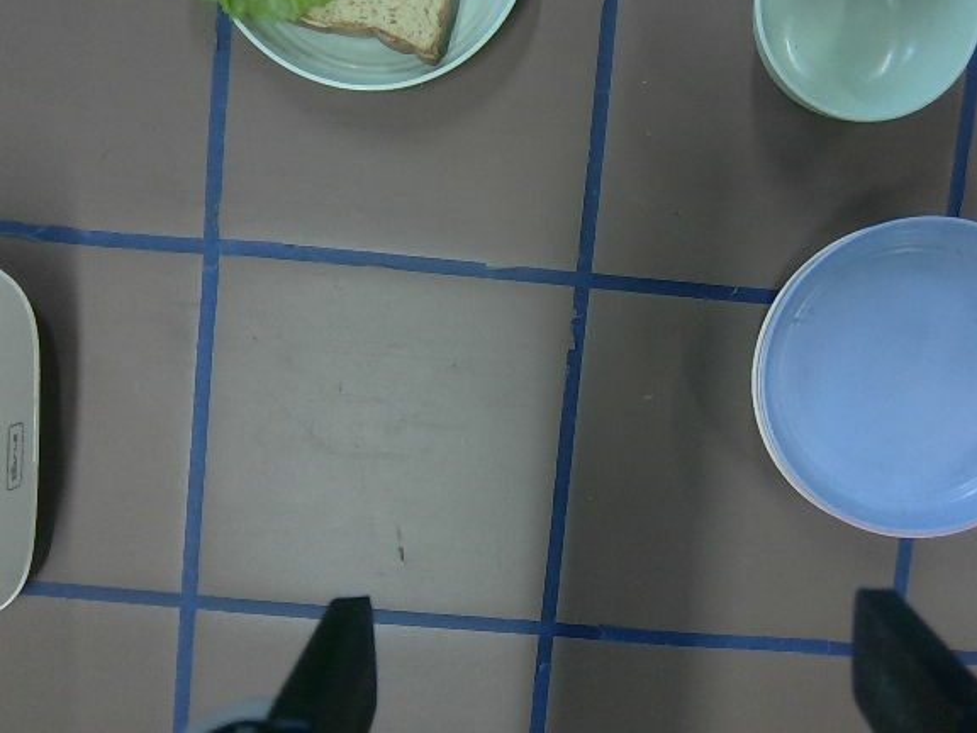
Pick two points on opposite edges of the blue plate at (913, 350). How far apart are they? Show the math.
True size ~ 20.2 cm
Edge pixels: (918, 218), (918, 535)
Apparent size = 535 - 218 = 317 px
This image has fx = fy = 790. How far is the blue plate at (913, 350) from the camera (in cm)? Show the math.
Distance from the camera = focal length * true size / apparent size = 790 * 20.2 / 317 = 50.3 cm
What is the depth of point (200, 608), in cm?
52.7
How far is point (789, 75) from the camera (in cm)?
49.5
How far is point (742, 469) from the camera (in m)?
0.53
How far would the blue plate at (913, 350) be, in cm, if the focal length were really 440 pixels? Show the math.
Distance from the camera = focal length * true size / apparent size = 440 * 20.2 / 317 = 28.0 cm
